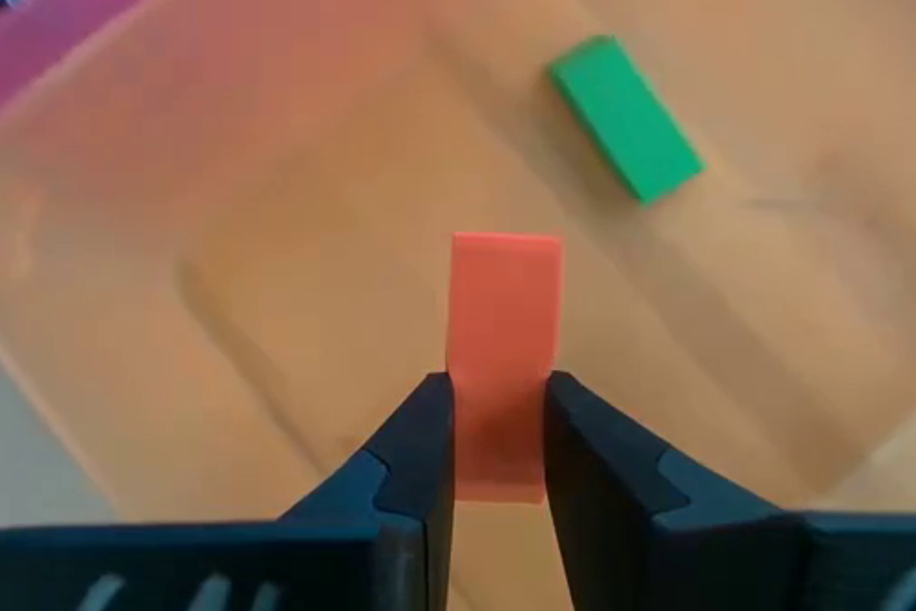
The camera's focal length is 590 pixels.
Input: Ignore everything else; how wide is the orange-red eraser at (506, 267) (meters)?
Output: 0.017 m
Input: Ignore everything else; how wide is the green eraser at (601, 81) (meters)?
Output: 0.020 m
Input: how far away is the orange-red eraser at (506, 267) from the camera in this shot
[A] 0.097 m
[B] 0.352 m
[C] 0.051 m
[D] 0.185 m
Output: A
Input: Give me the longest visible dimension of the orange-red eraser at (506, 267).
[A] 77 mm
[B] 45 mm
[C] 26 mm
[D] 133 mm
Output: B
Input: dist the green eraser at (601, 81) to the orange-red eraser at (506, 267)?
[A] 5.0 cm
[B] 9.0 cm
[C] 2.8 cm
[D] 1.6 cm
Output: B
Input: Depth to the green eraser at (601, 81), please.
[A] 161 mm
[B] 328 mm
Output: A
